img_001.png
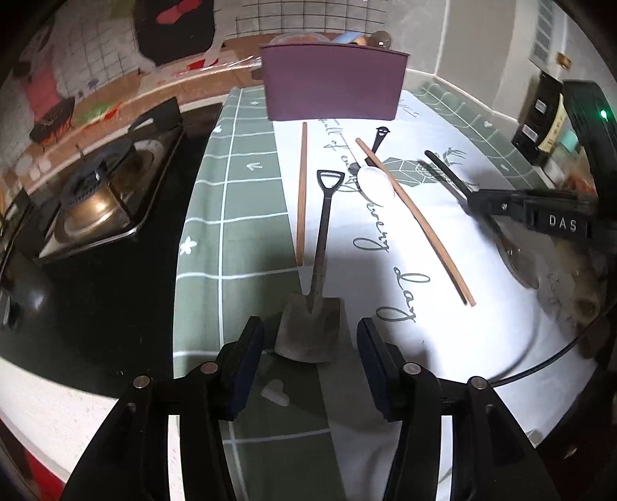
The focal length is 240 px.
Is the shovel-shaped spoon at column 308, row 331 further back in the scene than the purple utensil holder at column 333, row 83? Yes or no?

No.

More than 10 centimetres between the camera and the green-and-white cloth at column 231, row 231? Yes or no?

Yes.

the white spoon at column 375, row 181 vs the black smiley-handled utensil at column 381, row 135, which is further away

black smiley-handled utensil

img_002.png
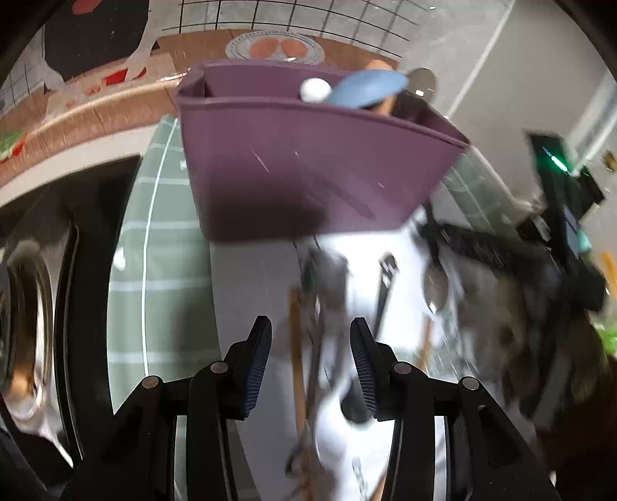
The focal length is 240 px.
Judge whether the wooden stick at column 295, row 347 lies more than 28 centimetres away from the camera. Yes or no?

No.

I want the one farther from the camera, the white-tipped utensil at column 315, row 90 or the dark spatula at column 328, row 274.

dark spatula

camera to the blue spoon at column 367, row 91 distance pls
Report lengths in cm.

11.0

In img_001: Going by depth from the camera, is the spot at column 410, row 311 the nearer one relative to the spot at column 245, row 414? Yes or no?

No.

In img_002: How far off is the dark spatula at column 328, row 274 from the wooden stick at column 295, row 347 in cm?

5.9

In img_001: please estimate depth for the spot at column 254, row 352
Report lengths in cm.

9.4

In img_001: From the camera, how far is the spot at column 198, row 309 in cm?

12.5

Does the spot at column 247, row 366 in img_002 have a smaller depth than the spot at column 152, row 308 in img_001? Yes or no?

Yes.

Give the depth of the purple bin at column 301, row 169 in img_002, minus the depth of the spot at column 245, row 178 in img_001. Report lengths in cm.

-7.6

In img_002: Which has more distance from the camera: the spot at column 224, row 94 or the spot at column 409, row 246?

spot at column 409, row 246

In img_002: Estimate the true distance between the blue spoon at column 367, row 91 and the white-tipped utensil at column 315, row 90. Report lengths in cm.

3.6

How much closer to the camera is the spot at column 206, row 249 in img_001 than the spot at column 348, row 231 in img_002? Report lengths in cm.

4.2

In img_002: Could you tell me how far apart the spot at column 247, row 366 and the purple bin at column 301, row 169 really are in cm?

9.9

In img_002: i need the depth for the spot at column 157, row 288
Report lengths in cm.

13.5

